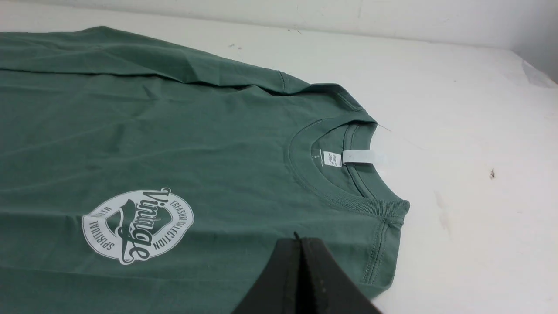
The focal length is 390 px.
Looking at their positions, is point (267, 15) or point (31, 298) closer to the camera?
point (31, 298)

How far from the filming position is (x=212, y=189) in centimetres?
35.5

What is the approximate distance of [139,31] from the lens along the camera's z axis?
2.245ft

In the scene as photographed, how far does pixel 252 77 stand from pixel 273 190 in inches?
8.42

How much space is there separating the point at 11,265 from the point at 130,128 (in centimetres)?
18.2

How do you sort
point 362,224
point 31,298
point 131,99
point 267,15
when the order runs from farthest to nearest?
point 267,15 → point 131,99 → point 362,224 → point 31,298

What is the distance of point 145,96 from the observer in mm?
473

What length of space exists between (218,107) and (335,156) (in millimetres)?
156

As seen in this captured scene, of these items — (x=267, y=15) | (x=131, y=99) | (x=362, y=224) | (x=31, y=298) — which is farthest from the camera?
(x=267, y=15)

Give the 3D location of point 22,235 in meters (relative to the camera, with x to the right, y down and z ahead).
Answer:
(-0.195, 0.053, 0.292)

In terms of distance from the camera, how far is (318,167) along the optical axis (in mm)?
395

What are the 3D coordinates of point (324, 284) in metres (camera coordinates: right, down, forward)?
(0.008, 0.026, 0.087)

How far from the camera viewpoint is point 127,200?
0.333 m

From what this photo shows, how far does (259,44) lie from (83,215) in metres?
0.453

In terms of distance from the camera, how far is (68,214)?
310mm

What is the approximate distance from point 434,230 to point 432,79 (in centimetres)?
34.2

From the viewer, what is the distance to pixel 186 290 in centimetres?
26.5

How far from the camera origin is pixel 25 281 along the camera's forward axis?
10.24 inches

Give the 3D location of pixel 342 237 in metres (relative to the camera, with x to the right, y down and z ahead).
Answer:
(0.044, 0.058, 0.315)

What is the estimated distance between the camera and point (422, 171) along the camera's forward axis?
1.344ft

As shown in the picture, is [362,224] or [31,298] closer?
[31,298]

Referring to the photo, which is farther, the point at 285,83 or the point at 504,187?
the point at 285,83

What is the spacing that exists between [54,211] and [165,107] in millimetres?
182
